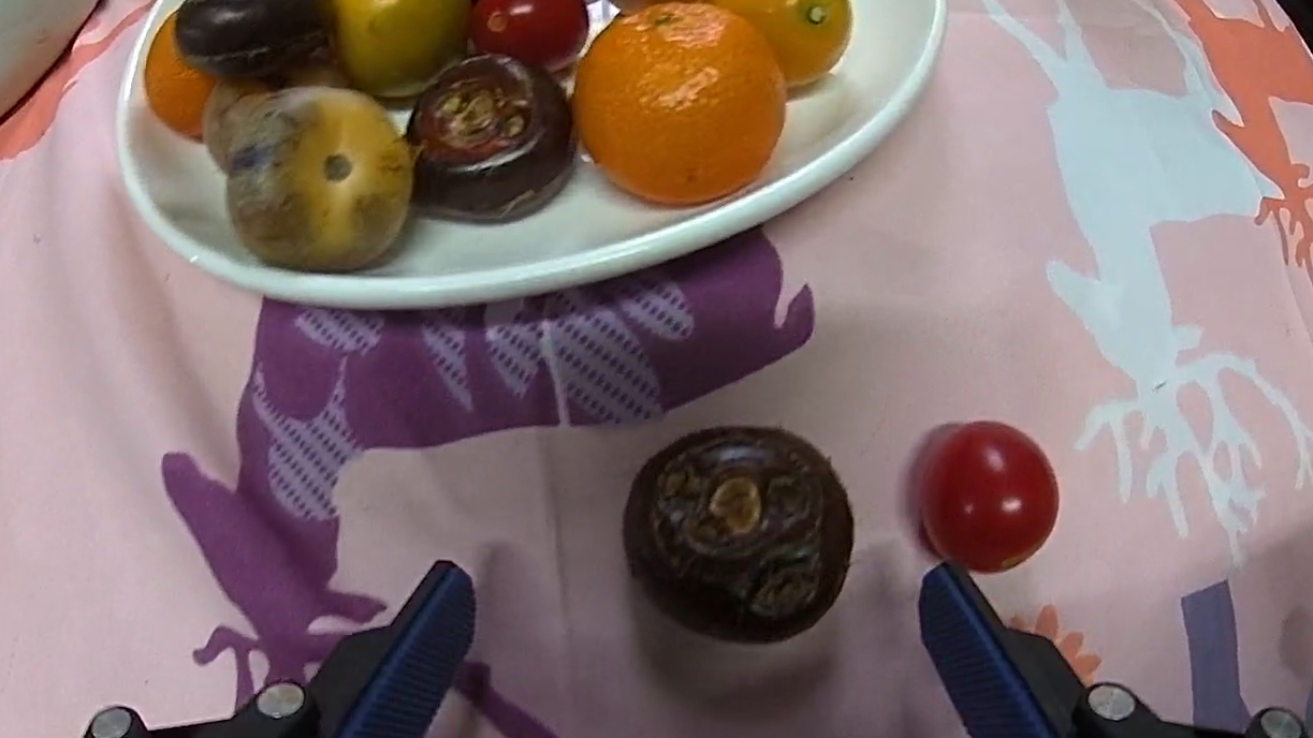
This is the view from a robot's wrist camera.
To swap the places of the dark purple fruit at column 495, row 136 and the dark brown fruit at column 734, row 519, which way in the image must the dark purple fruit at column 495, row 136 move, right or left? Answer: Right
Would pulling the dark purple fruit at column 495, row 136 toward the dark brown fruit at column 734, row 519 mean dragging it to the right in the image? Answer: Yes
